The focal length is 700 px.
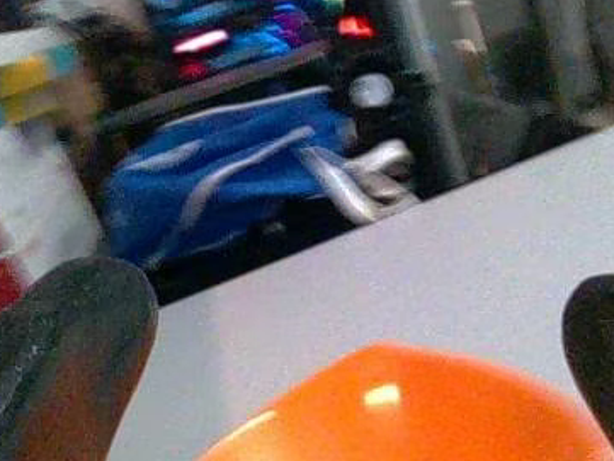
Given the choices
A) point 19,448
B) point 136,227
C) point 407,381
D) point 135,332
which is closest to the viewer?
point 19,448

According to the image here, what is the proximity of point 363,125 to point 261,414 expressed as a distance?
26.06 inches

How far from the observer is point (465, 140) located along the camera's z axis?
3.432ft

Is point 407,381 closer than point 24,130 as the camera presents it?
Yes

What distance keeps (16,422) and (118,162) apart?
1.094 meters

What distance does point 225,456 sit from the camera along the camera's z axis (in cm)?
37.8

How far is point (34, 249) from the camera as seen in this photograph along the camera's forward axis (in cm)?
80.6

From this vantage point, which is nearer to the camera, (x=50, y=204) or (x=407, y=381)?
(x=407, y=381)

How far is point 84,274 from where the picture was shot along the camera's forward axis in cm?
8.5

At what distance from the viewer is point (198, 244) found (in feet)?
2.726

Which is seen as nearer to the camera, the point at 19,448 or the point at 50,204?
the point at 19,448

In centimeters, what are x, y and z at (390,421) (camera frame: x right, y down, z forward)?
(4.6, 10.6, 38.6)

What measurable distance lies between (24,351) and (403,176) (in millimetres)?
823

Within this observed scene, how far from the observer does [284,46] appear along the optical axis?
1219 millimetres

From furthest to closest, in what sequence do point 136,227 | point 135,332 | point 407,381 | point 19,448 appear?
1. point 136,227
2. point 407,381
3. point 135,332
4. point 19,448

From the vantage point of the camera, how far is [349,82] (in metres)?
1.009

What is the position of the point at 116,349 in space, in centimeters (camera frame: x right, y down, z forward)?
(-2.4, 1.5, 8.8)

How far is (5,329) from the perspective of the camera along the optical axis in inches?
2.90

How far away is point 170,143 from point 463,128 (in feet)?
1.466

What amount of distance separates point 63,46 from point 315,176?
0.384 m

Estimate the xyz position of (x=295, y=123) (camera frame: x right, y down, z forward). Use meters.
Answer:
(-0.014, -0.128, 0.833)

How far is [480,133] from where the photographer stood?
1015 millimetres

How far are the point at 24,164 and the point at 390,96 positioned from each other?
1.661 feet
